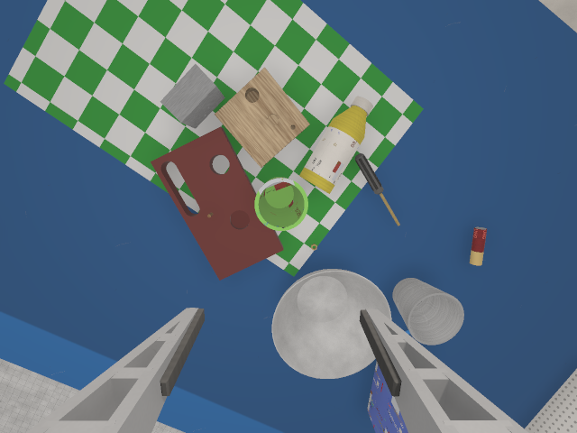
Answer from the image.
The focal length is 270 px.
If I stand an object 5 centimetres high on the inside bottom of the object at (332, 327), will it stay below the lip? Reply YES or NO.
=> YES.
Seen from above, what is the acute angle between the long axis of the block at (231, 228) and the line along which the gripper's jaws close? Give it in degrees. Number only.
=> 63
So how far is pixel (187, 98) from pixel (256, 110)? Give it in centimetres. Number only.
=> 10
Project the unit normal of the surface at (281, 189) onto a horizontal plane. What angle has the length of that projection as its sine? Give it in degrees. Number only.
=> 0
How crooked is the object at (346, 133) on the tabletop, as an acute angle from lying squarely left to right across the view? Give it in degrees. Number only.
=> 59
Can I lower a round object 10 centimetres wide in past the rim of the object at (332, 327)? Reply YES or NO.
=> YES.
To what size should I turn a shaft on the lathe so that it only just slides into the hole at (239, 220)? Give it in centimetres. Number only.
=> 3
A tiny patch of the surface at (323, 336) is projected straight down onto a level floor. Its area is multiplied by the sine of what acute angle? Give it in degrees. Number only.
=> 34
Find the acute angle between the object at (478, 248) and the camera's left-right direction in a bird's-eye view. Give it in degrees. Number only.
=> 89
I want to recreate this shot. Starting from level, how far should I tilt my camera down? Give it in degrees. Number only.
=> 78
